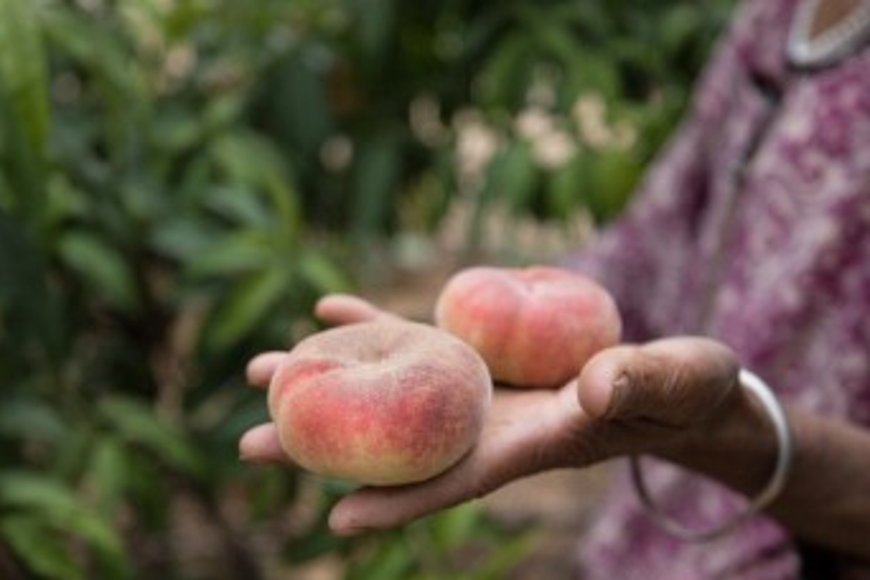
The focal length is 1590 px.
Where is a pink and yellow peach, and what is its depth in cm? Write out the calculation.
Position in the image: (380, 403)
Endpoints: (270, 408), (489, 395)
Apparent span = √((489 - 270)² + (408 - 395)²) = 219 px
Actual span ≈ 7.6 cm
Distance = focal length × actual span / apparent span = 1590 × 7.6 / 219 = 55.2 cm
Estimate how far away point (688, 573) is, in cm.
73.7
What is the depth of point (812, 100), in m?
0.66
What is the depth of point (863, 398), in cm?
67.2
